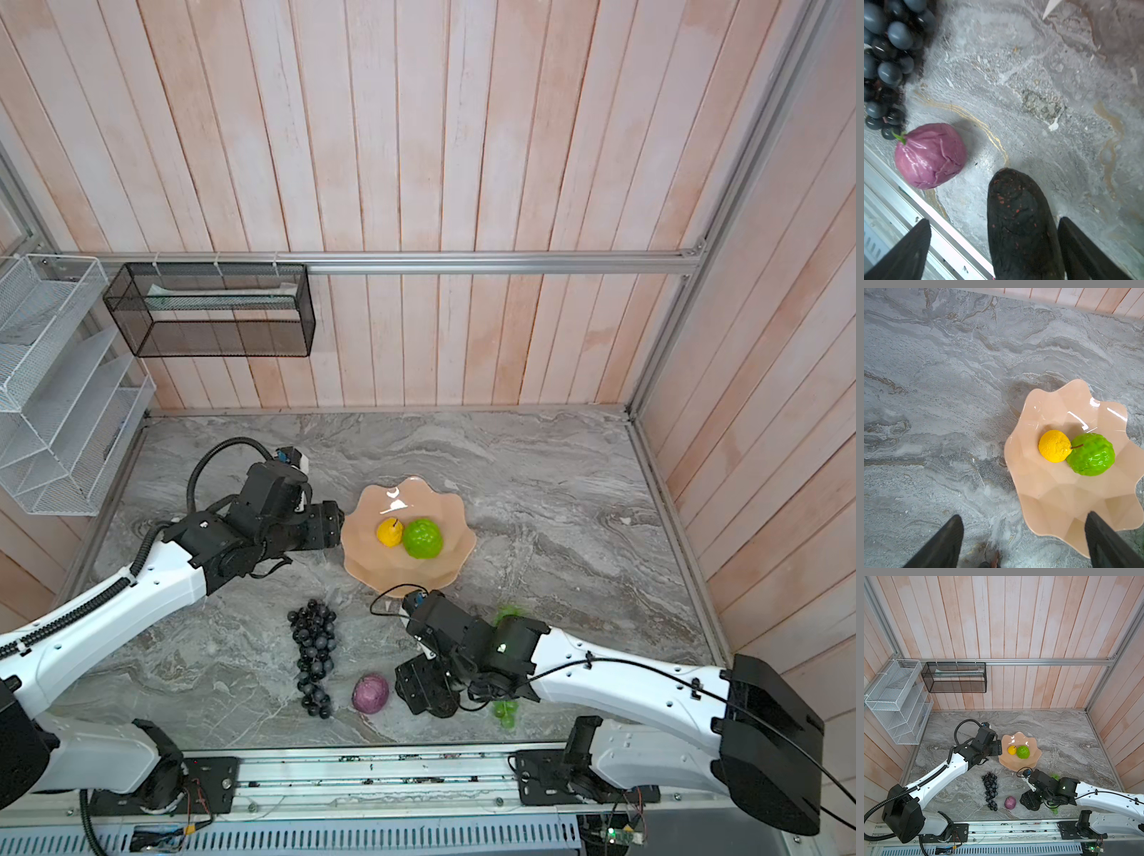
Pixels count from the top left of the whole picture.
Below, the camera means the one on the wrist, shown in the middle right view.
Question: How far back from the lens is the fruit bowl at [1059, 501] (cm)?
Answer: 26.9 cm.

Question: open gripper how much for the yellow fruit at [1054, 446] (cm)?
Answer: Approximately 5.1 cm.

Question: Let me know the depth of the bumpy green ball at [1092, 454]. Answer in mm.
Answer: The depth is 246 mm.

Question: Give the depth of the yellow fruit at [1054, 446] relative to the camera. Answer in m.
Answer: It's 0.248 m away.

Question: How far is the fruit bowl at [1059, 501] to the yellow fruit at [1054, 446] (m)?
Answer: Around 0.092 m, point to point.

